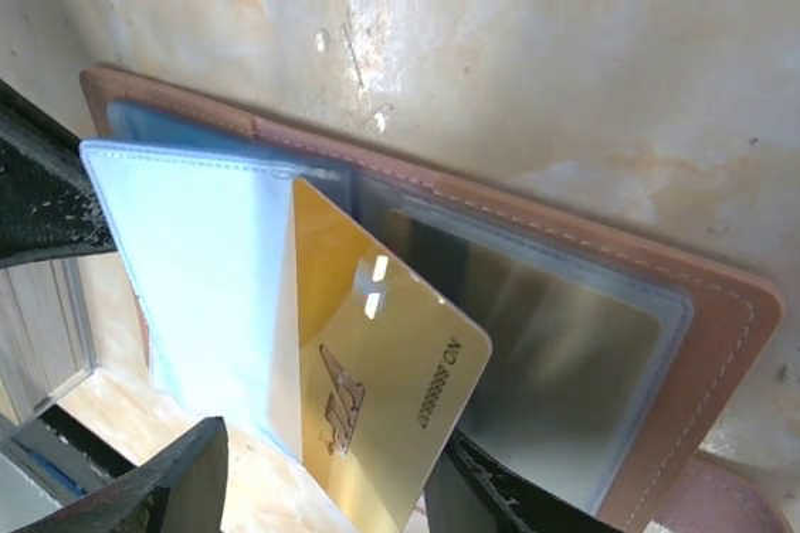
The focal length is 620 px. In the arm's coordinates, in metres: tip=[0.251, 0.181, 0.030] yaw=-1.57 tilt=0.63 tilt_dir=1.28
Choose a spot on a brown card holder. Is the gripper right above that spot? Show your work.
Brown card holder: pixel (735, 296)
Where the gripper would land: (327, 425)
Offset right in the picture ≈ 0.067 m
Offset up in the picture ≈ 0.058 m
Picture right, in the arm's axes = (cos(yaw), sin(yaw)) = (cos(-1.57), sin(-1.57)) = (0.001, -1.000)
Picture up, in the arm's axes = (-sin(yaw), cos(yaw)) = (1.000, 0.001)
Move = offset right * picture right + offset up * picture up = 0.067 * (0.001, -1.000) + 0.058 * (1.000, 0.001) = (0.058, -0.067) m
New position = tip + move = (0.251, 0.181) + (0.058, -0.067) = (0.309, 0.114) m
Distance to move = sqrt(0.058^2 + (-0.067)^2) = 0.089 m
Lined up (within 0.02 m)? 0.089 >= 0.02, so no
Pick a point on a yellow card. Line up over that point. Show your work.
Yellow card: pixel (392, 348)
Where the gripper would land: (327, 425)
Offset right in the picture ≈ 0.016 m
Offset up in the picture ≈ 0.034 m
Picture right, in the arm's axes = (cos(yaw), sin(yaw)) = (cos(-1.57), sin(-1.57)) = (0.001, -1.000)
Picture up, in the arm's axes = (-sin(yaw), cos(yaw)) = (1.000, 0.001)
Move = offset right * picture right + offset up * picture up = 0.016 * (0.001, -1.000) + 0.034 * (1.000, 0.001) = (0.034, -0.016) m
New position = tip + move = (0.251, 0.181) + (0.034, -0.016) = (0.285, 0.165) m
Distance to move = sqrt(0.034^2 + (-0.016)^2) = 0.038 m
Lined up before the move (within 0.02 m)? 0.038 >= 0.02, so no
